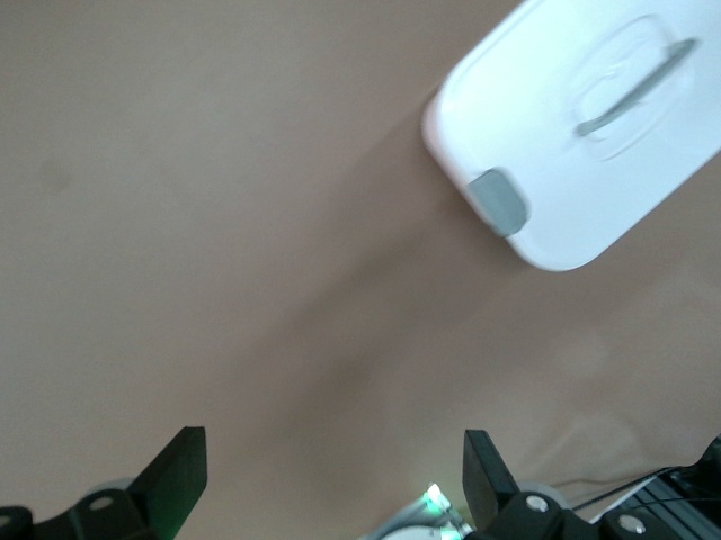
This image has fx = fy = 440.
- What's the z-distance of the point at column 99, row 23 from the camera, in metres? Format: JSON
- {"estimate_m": 0.427}
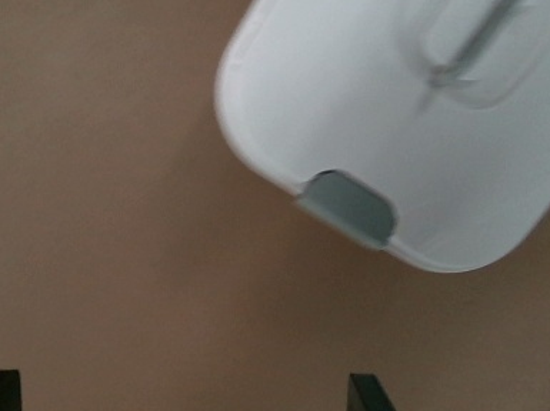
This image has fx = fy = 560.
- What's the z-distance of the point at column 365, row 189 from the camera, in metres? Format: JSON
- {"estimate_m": 0.361}
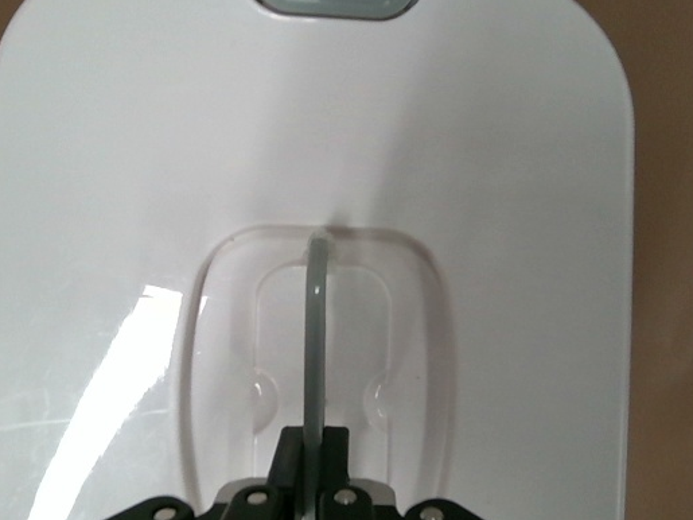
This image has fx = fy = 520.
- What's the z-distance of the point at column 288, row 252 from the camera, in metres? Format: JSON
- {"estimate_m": 0.196}
